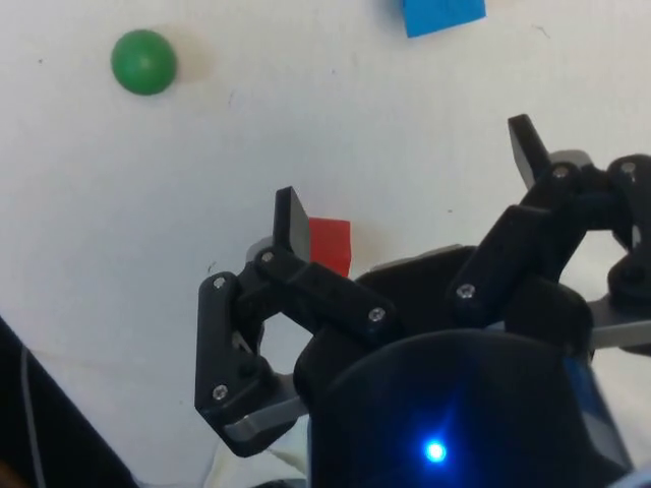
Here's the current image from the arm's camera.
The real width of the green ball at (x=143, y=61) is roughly 43 mm.
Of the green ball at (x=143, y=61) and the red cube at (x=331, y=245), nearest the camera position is the green ball.
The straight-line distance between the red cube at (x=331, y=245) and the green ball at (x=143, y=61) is 200 mm.
